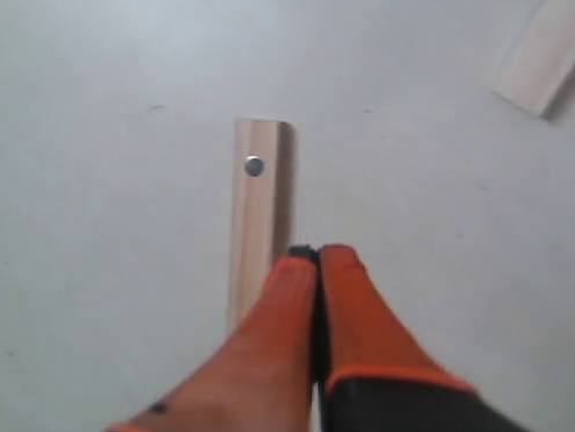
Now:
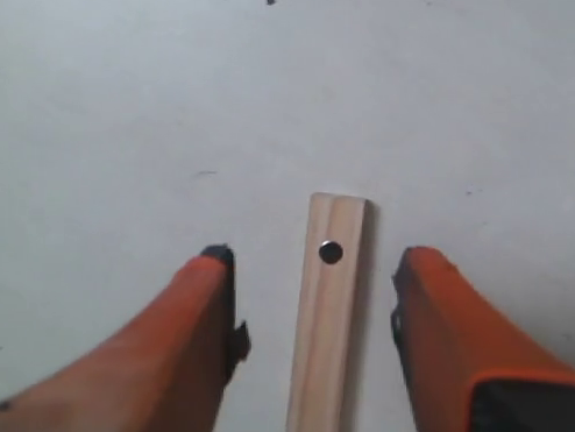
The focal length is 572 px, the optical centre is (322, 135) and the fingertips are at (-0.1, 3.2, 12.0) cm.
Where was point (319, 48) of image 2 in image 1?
out of view
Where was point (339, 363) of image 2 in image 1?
[264, 261]
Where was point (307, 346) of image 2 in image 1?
[238, 248]
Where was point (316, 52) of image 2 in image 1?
[235, 0]
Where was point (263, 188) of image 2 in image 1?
[199, 116]
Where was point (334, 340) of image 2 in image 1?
[259, 241]
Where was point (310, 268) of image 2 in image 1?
[238, 182]
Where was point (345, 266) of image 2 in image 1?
[266, 178]
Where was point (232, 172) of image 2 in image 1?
[174, 105]
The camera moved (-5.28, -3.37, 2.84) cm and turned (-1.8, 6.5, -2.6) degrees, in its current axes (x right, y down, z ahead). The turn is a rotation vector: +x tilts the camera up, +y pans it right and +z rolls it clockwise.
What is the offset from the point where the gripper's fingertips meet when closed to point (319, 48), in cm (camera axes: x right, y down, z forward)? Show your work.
Match in image 1: out of view, so can't triangulate
Depth by eye ≈ 18.2 cm
Right of the camera = (x − centre x) × depth ÷ focal length = (319 − 322) × 18.2 ÷ 572 = -0.1 cm
Down from the camera = (y − centre y) × depth ÷ focal length = (48 − 135) × 18.2 ÷ 572 = -2.8 cm
From the fingertips = (right, down, depth) − fingertips = (-0.1, -2.8, 18.2) − (-0.1, 3.2, 12.0) = (0.0, -6.0, 6.2) cm
Between the fingers? no
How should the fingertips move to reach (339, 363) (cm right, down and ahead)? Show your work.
Match in image 1: (264, 261)
Lens distortion: small
Without the rotation = (264, 261) rotated by (1.8, -6.5, 2.6) degrees = (193, 240)
Disparity in x = 193 − 339 = -146 px
Pixels from centre = 193 − 322 = -129 px
Depth = (focal length × move right − pixels from centre × move ahead) ÷ disparity = (572 × (-5.28) − (-129) × 2.84) ÷ (-146) = (-3020.16 − (-366.36)) ÷ (-146) = -2653.8 ÷ (-146) = 18.2 cm
Right of the camera = (x − centre x) × depth ÷ focal length = (339 − 322) × 18.2 ÷ 572 = 0.5 cm
Down from the camera = (y − centre y) × depth ÷ focal length = (363 − 135) × 18.2 ÷ 572 = 7.3 cm
From the fingertips = (right, down, depth) − fingertips = (0.5, 7.3, 18.2) − (-0.1, 3.2, 12.0) = (0.6, 4.1, 6.2) cm
Between the fingers? no
